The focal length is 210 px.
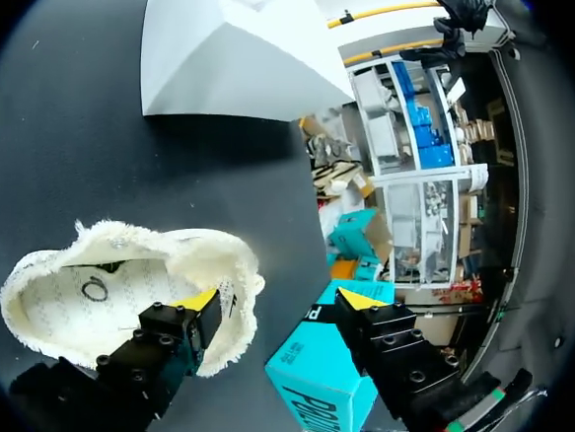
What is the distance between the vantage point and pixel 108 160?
0.449 feet

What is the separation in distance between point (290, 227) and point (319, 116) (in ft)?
6.65

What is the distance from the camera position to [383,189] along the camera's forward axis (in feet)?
6.28

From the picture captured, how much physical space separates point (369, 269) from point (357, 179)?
2.858 ft

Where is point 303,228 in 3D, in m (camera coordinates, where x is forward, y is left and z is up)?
(0.406, -0.031, -0.024)

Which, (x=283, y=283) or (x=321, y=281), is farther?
(x=321, y=281)

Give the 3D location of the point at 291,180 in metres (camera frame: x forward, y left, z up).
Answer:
(0.383, -0.007, 0.065)

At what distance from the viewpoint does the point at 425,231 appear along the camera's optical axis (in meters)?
1.79

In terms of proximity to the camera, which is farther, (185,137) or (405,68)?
(405,68)

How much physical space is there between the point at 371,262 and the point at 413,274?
0.98 m

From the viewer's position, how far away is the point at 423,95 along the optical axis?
165.3 cm

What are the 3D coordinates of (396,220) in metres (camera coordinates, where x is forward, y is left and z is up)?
(1.914, -1.116, -0.042)

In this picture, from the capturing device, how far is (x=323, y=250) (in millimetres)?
468

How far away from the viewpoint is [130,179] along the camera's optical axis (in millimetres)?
158

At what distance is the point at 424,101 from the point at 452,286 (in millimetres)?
2061

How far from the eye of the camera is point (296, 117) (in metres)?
0.37

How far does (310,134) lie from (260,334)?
1.85m

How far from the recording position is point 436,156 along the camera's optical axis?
1511mm

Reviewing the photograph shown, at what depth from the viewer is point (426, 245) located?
183.1 cm

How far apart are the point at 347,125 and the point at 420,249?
1526 millimetres

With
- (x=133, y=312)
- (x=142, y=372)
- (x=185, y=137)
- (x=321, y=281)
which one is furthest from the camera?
(x=321, y=281)

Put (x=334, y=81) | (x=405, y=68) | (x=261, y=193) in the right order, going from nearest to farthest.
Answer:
(x=334, y=81) → (x=261, y=193) → (x=405, y=68)

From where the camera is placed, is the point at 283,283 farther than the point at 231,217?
Yes
